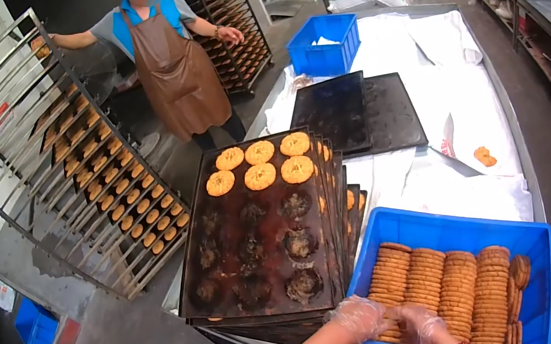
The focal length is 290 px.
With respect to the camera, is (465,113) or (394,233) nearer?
(394,233)

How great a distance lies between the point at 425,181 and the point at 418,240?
0.276 metres

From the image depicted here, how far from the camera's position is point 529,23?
5.348 ft

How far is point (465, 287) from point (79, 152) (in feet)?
5.765

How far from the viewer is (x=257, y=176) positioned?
2.923 ft

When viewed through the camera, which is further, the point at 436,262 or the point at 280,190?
the point at 280,190

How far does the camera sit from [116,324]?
151.8cm

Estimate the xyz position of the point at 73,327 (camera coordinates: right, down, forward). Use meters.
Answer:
(-1.580, 1.189, 1.567)

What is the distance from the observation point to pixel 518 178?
74.3 centimetres

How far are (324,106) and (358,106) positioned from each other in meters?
0.194

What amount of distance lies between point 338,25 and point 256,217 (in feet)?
5.159

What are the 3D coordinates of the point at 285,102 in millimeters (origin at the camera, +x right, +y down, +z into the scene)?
(49, -369, 1502)

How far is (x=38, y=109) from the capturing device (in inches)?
49.28

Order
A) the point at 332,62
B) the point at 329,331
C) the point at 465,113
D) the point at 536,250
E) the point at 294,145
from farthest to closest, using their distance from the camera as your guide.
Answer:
1. the point at 332,62
2. the point at 465,113
3. the point at 294,145
4. the point at 536,250
5. the point at 329,331

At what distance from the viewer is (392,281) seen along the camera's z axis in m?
0.682

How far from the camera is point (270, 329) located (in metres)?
0.664

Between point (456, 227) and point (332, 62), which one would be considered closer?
point (456, 227)

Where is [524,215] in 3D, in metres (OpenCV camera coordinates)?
(0.827, 0.147, 0.685)

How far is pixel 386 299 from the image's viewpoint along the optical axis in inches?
25.82

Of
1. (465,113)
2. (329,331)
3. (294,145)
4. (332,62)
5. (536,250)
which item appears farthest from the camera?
(332,62)

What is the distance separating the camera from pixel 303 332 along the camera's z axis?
0.677 m

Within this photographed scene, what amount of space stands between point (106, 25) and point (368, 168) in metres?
1.575

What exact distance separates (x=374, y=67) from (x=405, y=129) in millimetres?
538
